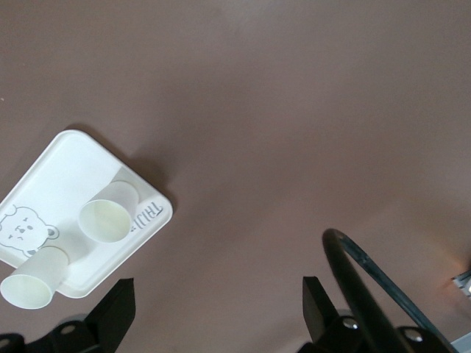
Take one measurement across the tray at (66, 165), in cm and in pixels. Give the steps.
Physical span ≈ 22.0 cm
Edge pixels: (22, 178), (122, 261)
Apparent span = √((122 - 22)² + (261 - 178)²) = 130 px
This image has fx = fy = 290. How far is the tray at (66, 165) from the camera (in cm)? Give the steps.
Depth = focal length · physical span / apparent span = 290 · 22.0 / 130 = 49.1 cm
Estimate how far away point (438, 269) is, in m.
0.595
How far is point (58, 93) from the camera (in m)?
0.409
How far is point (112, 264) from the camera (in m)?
0.539
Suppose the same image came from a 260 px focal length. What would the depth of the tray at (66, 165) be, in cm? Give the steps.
Depth = focal length · physical span / apparent span = 260 · 22.0 / 130 = 44.0 cm
